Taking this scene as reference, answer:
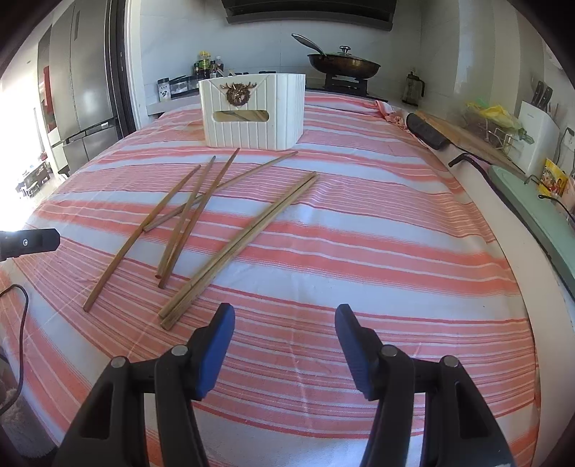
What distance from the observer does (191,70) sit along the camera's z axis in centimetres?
86.6

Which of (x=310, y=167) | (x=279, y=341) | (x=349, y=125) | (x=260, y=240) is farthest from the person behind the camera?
(x=349, y=125)

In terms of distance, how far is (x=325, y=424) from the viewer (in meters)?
0.086

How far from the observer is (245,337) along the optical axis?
124 millimetres

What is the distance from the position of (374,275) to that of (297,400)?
0.347 ft

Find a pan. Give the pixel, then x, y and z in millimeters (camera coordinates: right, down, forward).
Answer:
[343,65], at (235, -720, 621)

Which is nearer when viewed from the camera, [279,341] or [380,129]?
[279,341]

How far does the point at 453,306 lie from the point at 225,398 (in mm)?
173

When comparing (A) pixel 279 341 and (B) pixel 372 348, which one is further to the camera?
(A) pixel 279 341

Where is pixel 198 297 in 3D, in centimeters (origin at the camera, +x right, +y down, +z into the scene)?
(-5.9, 3.4, 14.2)

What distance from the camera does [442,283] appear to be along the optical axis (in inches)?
5.88

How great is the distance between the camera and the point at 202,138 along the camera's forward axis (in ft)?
1.245

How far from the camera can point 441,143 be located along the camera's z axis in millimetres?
303

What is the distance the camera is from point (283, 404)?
0.312 ft

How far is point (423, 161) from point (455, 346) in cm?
31.7

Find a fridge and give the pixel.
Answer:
(79, 90)

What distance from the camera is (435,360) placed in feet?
0.346

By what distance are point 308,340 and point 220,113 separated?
1.107 feet

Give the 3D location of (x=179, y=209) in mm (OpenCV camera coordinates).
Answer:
(-110, -41, 211)

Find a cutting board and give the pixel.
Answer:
(464, 135)
